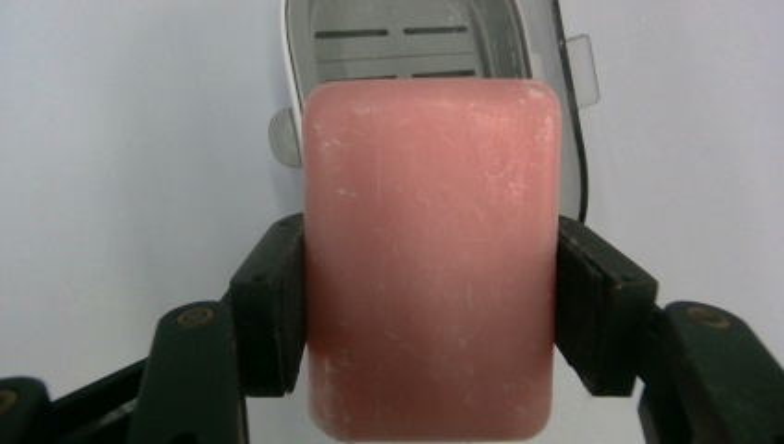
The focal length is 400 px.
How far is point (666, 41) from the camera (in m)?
0.184
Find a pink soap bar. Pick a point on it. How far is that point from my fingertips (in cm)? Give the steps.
Where the fingertips would meet: pixel (423, 245), depth ≈ 11.2 cm
Pink soap bar: pixel (431, 152), depth ≈ 7.1 cm
Forward = object depth − fingertip depth = 7.1 − 11.2 = -4.1 cm
Right of the fingertips ≈ -0.2 cm
Down from the fingertips ≈ -1.9 cm
Total distance = √(forward² + right² + down²) = √((-4.1)² + (-0.2)² + (-1.9)²) = 4.5 cm
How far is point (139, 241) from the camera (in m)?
0.170
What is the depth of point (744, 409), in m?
0.048
